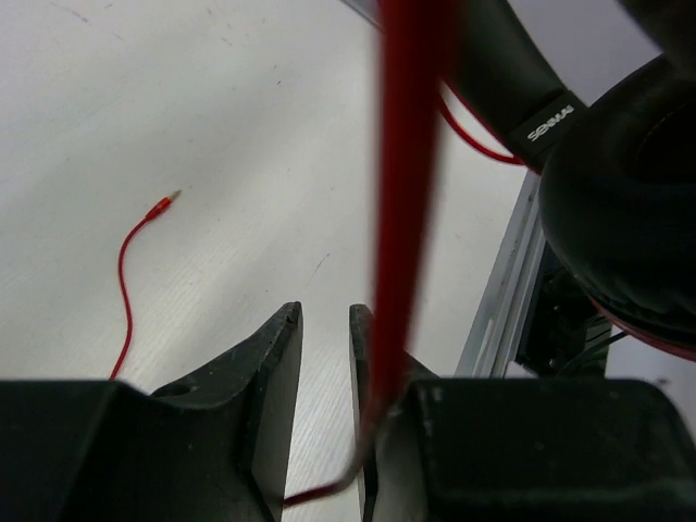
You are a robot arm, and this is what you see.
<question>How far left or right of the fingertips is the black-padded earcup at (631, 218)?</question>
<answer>5.4cm right</answer>
